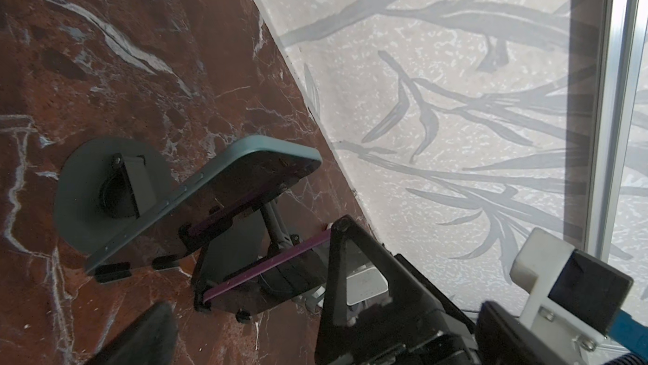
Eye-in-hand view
**Estimate the straight-line distance from the gripper tips to the grey round-based phone stand near (x=94, y=196). Reply in plain English.**
About 21.3 cm straight-line.

